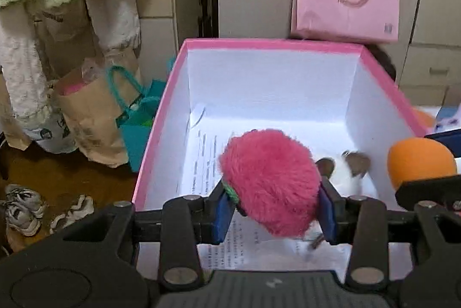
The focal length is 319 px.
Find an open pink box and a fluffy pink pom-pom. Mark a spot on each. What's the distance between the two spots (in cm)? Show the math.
Open pink box: at (166, 110), depth: about 24.2 cm
Fluffy pink pom-pom: at (271, 181), depth: about 12.0 cm
Gap in the image plane: about 8.7 cm
Depth gap = 24.2 - 12.0 = 12.2 cm
Straight-line distance = sqrt(gap in the image plane^2 + depth gap^2) = sqrt(8.7^2 + 12.2^2) = 15.0 cm
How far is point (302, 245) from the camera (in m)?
0.25
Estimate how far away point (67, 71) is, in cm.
110.3
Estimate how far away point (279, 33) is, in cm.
103.9
